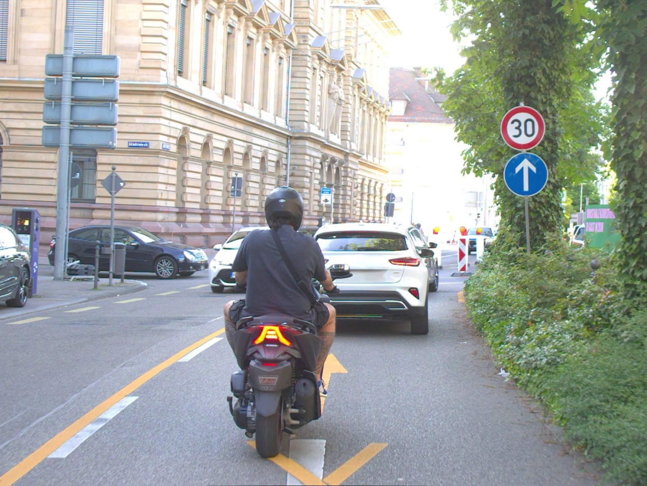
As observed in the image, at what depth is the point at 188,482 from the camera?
321 inches

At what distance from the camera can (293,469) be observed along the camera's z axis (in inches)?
335

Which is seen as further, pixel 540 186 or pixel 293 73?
pixel 293 73

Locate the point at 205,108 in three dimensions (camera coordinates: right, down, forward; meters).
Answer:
(-4.25, -4.81, 49.79)

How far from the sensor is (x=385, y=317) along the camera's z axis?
1783 cm

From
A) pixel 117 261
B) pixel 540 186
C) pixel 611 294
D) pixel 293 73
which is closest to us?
pixel 611 294

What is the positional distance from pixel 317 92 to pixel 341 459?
195ft

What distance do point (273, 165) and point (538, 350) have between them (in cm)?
5109

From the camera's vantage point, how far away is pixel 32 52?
4654cm

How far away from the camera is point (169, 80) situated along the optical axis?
46.0 meters

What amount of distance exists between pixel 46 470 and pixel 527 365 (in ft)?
20.2

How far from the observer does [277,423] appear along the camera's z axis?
26.9 feet

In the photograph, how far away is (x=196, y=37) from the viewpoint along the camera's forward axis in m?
49.3

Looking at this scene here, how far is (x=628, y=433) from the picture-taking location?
747cm

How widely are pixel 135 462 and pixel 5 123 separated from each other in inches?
1549

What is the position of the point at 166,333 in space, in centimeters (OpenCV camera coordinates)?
(-211, 121, 1867)

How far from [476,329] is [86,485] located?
39.4 ft

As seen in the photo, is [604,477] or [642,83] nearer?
[604,477]

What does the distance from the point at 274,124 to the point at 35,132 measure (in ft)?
53.0

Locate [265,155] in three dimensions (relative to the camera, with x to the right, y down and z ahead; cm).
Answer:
(-253, -376, 5982)

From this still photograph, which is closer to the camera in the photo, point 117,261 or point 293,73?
point 117,261

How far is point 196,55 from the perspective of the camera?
49.3 metres

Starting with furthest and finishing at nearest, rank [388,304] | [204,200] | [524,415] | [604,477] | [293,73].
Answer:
1. [293,73]
2. [204,200]
3. [388,304]
4. [524,415]
5. [604,477]
